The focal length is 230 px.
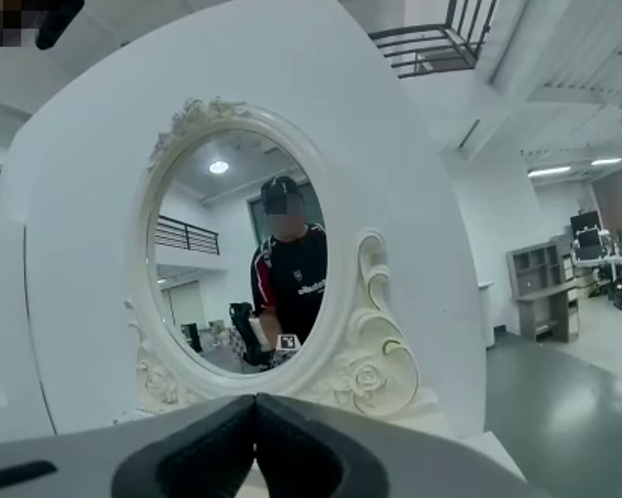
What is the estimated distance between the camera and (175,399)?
0.405 m

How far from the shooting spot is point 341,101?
0.455m

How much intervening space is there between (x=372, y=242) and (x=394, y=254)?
0.052 m

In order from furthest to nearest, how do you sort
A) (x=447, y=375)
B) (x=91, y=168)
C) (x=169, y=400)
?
(x=91, y=168)
(x=169, y=400)
(x=447, y=375)

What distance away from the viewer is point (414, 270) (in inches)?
15.14

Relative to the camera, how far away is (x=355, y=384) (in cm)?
34.6

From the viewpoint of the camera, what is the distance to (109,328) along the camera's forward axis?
0.498m

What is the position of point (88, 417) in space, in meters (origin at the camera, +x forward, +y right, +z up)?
(0.483, -0.880, -0.676)

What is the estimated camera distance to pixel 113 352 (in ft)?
1.597

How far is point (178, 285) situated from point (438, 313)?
55.5 centimetres

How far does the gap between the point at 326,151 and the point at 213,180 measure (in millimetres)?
266

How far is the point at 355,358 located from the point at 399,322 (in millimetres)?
94

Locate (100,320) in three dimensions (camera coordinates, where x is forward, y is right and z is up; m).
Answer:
(0.509, -0.669, -0.215)

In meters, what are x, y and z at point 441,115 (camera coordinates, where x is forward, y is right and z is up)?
(0.424, 0.268, 0.268)

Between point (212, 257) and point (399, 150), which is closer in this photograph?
point (399, 150)

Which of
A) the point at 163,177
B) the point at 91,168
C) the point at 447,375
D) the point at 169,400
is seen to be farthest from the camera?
the point at 91,168

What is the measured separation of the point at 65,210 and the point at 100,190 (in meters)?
0.326

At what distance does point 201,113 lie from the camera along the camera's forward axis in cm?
46.1

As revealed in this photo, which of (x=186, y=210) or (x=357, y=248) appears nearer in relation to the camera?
(x=357, y=248)

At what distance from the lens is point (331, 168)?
1.388 feet

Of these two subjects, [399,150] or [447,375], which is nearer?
[447,375]

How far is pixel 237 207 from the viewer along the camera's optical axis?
0.490 metres

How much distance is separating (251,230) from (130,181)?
42.7cm
